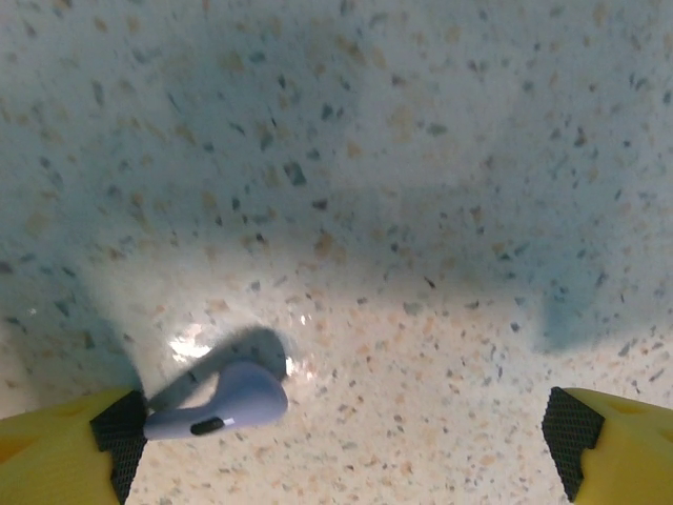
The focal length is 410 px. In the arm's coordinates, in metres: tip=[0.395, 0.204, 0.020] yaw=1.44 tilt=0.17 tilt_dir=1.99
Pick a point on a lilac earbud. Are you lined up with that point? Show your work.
Lilac earbud: pixel (226, 398)
Spot straight below the gripper: (339, 387)
Offset right in the picture ~ -0.025 m
Offset up in the picture ~ 0.007 m, ignoring height (the point only appears below the landing spot because of the viewpoint)
Picture right, in the arm's axes = (cos(yaw), sin(yaw)) = (cos(1.44), sin(1.44)) = (0.130, 0.991)
Picture up, in the arm's axes = (-sin(yaw), cos(yaw)) = (-0.991, 0.130)
Move = offset right * picture right + offset up * picture up = -0.025 * (0.130, 0.991) + 0.007 * (-0.991, 0.130) = (-0.010, -0.024) m
Target = tip + move = (0.395, 0.204) + (-0.010, -0.024) = (0.385, 0.180) m
Length of the move = sqrt((-0.010)**2 + (-0.024)**2) = 0.026 m
Lined up (within 0.02 m)? 0.026 >= 0.02, so no
